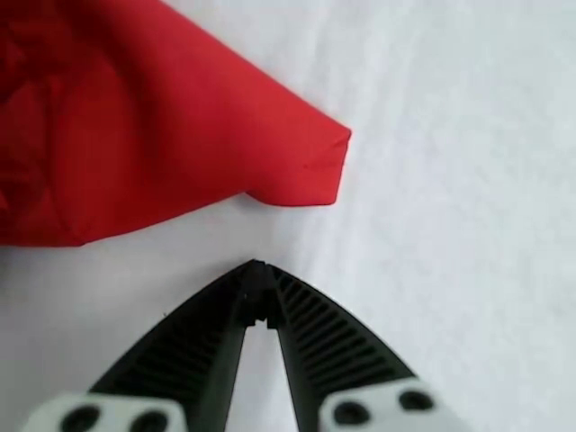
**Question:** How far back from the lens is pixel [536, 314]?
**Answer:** approx. 12.4 cm

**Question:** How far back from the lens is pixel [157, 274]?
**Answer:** approx. 13.7 cm

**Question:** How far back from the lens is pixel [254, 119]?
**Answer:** approx. 11.5 cm

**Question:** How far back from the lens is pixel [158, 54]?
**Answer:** approx. 10.7 cm

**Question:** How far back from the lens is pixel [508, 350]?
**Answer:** approx. 12.7 cm

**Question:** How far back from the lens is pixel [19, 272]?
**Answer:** approx. 14.0 cm

